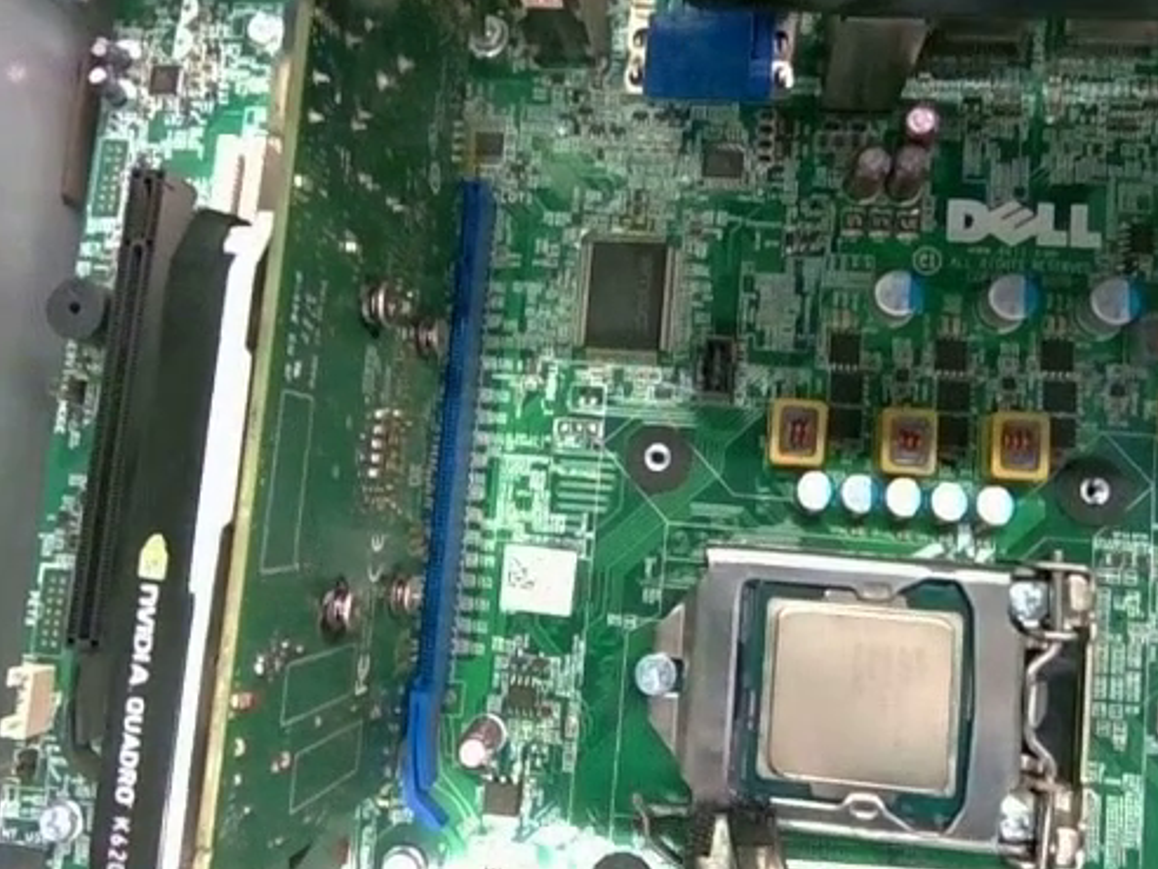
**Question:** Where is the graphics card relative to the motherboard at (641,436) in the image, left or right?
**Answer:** Left

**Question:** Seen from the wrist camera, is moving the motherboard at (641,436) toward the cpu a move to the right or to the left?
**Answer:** Right

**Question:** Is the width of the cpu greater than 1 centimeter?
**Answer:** Yep

